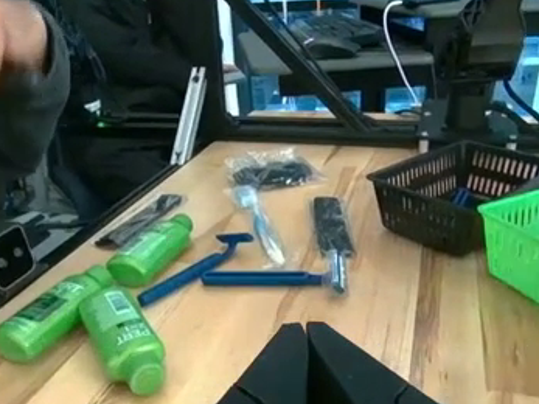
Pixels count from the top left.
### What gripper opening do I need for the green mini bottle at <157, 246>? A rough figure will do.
35mm.

